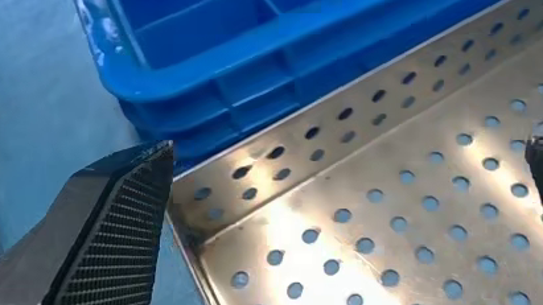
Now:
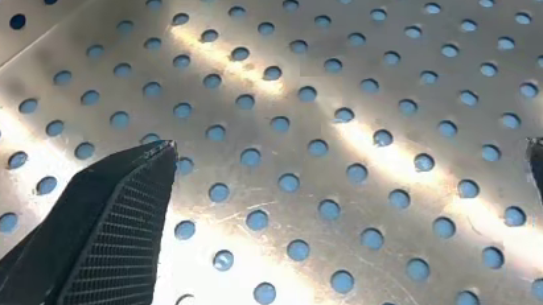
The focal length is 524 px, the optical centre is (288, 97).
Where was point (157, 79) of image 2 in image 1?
[494, 206]
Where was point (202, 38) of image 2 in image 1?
hidden
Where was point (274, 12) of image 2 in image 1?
out of view
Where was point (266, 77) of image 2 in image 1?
out of view
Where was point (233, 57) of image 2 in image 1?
out of view
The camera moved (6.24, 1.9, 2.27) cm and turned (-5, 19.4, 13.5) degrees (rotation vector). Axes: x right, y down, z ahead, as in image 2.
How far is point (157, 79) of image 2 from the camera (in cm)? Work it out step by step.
In image 1: (494, 206)
Lens distortion: small
Corrected for the turn = (494, 206) rotated by (5, -19.4, -13.5) degrees = (320, 126)
Disparity in x = 320 - 157 = 163 px
Pixels from centre = 320 - 288 = 32 px
Depth = (focal length * move right - pixels from centre * move ahead) / disparity = (524 * 6.24 - 32 * 2.27) / 163 = (3269.76 - 72.64) / 163 = 3197.12 / 163 = 19.6 cm
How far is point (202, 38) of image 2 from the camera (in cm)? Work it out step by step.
In image 1: hidden, so can't triangulate
Estimated depth ~ 20.6 cm
